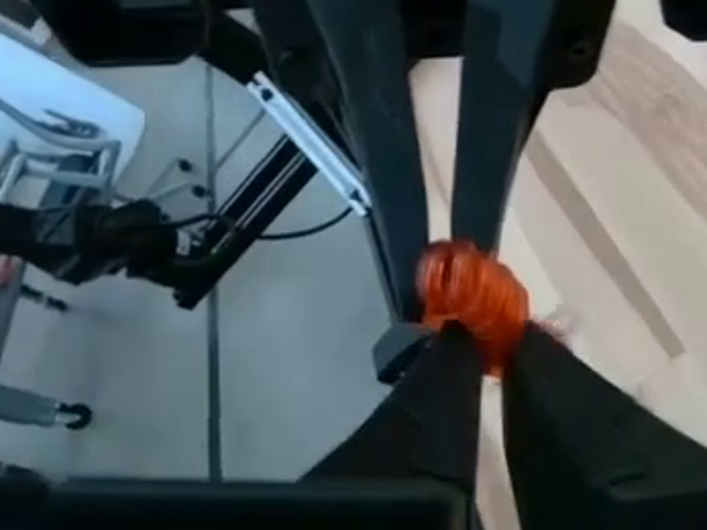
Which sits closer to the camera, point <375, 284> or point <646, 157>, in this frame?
point <646, 157>
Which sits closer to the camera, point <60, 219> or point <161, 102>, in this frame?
point <60, 219>
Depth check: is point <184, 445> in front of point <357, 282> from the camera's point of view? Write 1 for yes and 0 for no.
0
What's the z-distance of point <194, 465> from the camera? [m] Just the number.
2.37
